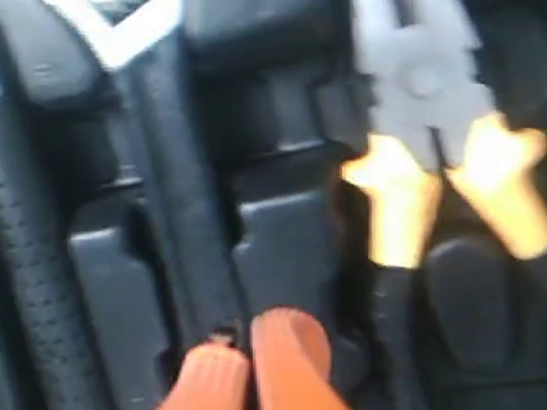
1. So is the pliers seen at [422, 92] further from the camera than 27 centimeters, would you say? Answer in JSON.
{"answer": false}
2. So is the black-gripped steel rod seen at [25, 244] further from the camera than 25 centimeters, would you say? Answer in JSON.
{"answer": false}
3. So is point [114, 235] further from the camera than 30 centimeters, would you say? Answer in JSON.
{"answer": false}
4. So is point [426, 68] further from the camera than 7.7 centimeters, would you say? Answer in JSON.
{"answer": true}
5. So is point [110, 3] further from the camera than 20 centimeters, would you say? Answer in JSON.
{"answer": false}
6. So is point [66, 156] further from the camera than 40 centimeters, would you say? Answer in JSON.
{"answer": false}
